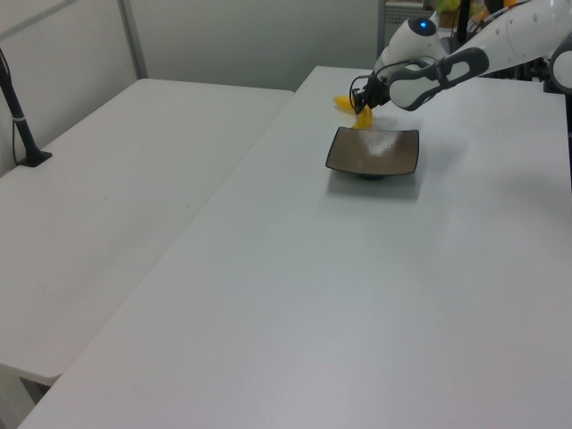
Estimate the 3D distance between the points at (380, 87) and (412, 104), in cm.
19.1
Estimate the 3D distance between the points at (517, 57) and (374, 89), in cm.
42.5
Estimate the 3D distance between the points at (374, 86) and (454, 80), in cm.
30.9
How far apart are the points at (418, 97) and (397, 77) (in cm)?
7.0
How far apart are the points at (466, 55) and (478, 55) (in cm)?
2.5
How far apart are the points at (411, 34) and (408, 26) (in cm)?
2.2
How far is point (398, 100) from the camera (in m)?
1.277
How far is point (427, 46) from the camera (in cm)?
127.0
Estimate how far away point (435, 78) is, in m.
1.190
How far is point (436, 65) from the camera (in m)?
1.178
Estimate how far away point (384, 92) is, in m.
1.448
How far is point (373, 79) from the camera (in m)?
1.438
